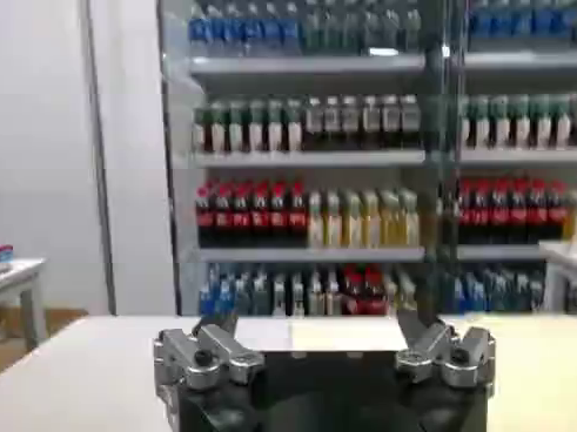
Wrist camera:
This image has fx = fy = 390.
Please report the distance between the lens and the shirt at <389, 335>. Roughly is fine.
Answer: 0.6 m.
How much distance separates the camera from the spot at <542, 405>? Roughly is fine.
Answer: 0.5 m.
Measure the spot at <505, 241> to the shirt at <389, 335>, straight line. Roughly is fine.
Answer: 1.0 m.
